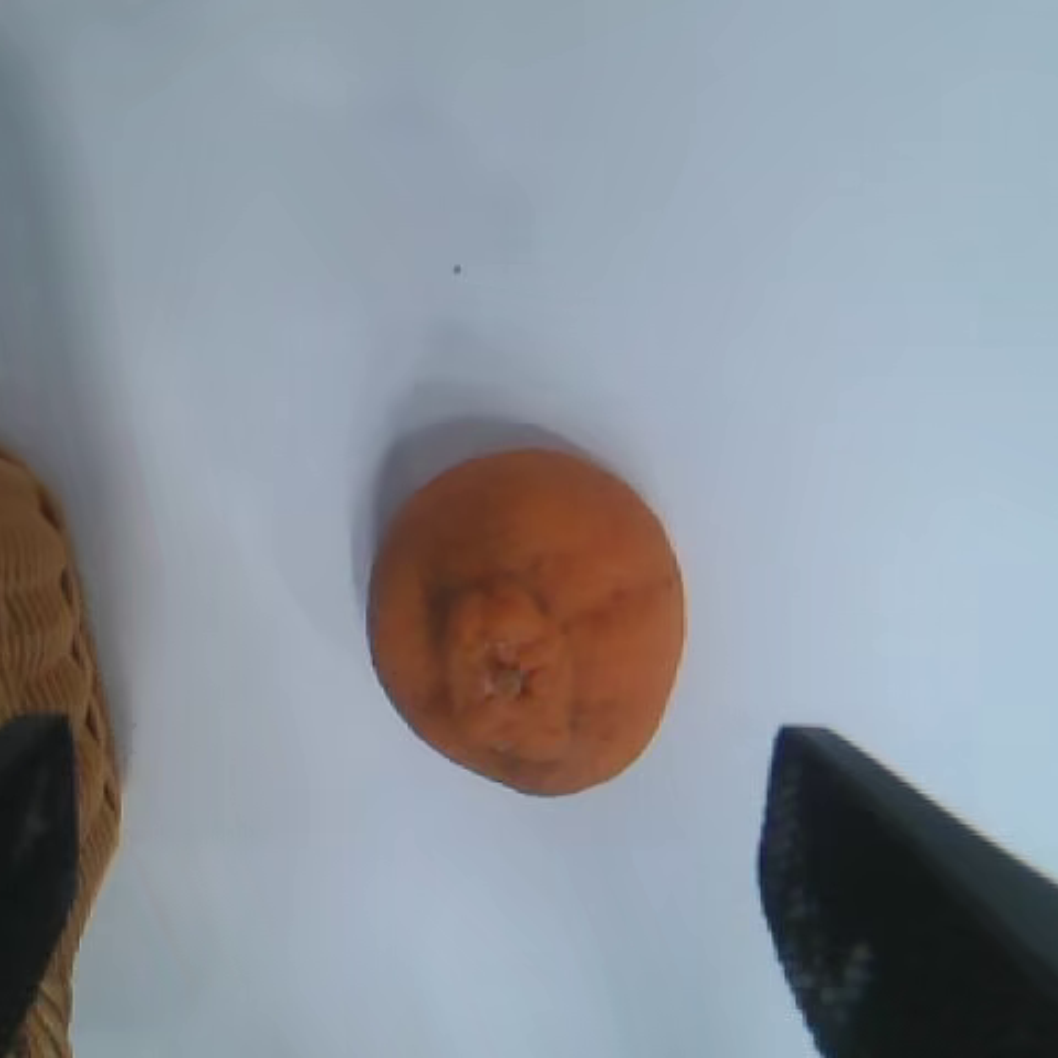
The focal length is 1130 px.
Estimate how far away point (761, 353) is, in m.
0.282
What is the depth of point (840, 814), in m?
0.103
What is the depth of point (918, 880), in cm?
9.1
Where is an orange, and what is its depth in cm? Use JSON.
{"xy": [525, 616], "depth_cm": 25.6}
